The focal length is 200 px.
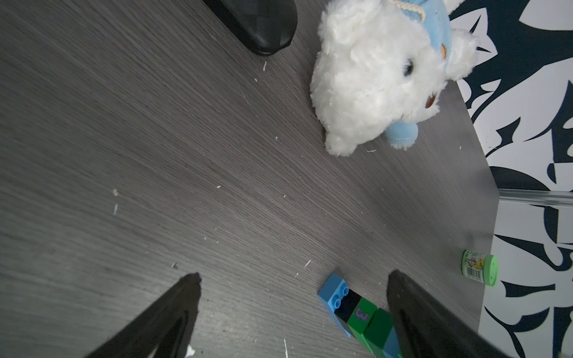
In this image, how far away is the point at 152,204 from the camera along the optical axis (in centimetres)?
14.9

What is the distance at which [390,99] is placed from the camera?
169 mm

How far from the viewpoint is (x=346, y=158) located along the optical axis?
0.27m

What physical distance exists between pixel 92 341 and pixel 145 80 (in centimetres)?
16.9

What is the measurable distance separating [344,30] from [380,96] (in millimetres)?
55

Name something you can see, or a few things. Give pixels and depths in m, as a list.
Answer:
- blue brick [334,294]: 0.229 m

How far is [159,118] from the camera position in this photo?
0.15 m

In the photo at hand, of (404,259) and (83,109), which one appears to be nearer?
(83,109)

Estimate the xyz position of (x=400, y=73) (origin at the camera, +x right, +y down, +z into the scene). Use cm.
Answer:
(8.7, -7.5, 16.2)

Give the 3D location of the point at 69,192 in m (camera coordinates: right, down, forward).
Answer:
(-0.139, 0.012, 0.125)

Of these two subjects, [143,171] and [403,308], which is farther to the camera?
[143,171]

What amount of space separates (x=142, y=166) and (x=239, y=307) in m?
0.14

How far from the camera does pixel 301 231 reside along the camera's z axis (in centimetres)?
22.5

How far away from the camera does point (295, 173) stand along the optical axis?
0.724 feet

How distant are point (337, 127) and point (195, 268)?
174 millimetres

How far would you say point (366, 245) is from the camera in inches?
11.35

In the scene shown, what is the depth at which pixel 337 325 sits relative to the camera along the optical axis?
0.835ft

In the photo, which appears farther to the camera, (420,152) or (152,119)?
(420,152)
